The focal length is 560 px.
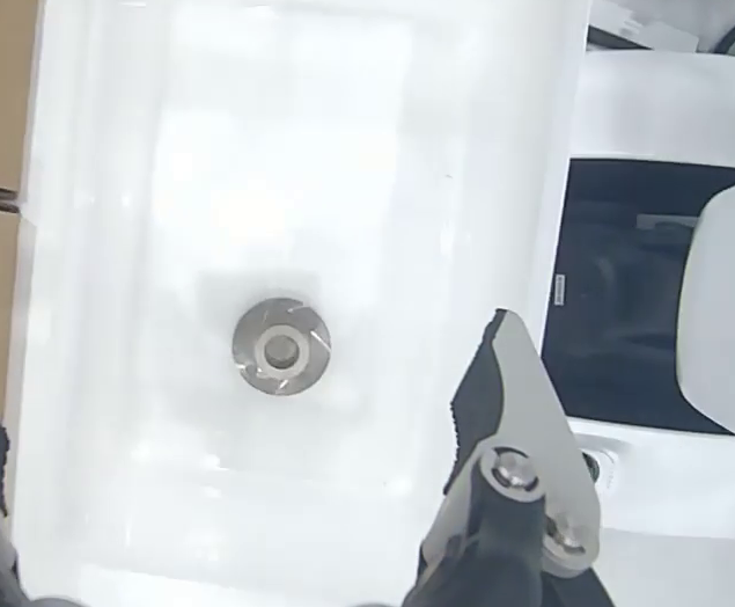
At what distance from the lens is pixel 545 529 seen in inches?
3.51

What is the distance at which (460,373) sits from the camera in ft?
1.121

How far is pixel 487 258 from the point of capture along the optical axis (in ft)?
1.110

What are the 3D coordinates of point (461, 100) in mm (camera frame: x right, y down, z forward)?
(51, -113, 329)

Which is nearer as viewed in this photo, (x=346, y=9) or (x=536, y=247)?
(x=346, y=9)

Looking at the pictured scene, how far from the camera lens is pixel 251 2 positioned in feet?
0.994

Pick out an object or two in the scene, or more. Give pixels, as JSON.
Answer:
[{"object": "clear shallow tray", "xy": [565, 19]}]

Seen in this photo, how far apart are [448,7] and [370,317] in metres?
0.178

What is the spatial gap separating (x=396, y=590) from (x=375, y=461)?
8.0 centimetres

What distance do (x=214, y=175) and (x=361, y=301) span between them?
0.365 feet

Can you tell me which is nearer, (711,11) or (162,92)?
(162,92)

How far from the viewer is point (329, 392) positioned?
330 mm

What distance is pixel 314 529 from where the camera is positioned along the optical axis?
335 mm

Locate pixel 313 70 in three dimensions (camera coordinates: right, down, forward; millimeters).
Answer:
(-29, -132, 313)

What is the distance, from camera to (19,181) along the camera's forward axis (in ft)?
0.923

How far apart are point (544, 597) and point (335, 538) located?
272 mm

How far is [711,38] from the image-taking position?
1158 millimetres

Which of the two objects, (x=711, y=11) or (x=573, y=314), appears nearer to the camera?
(x=573, y=314)
